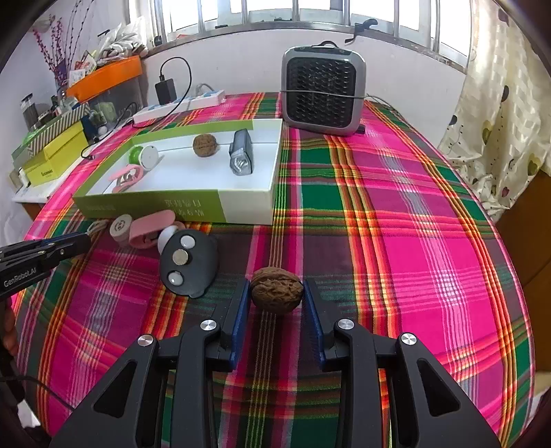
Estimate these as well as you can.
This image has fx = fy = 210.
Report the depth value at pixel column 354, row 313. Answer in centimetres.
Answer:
12 centimetres
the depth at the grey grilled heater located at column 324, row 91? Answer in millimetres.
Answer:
229 millimetres
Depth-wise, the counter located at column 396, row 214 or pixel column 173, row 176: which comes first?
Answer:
the counter located at column 396, row 214
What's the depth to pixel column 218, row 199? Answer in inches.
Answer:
6 inches
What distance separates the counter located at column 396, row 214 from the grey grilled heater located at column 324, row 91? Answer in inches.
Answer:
7 inches
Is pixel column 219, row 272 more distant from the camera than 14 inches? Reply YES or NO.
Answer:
NO
